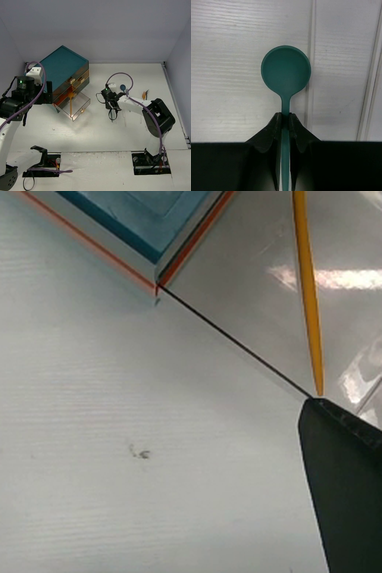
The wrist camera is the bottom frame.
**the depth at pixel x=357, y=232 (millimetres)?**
446 mm.

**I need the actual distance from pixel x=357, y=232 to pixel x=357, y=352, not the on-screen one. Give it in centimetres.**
9 cm.

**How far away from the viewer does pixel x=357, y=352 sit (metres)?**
0.45 m.

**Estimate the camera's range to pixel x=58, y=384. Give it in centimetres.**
44 cm.

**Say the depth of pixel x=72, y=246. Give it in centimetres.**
43 cm.

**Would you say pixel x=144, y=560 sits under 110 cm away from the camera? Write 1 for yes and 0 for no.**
1

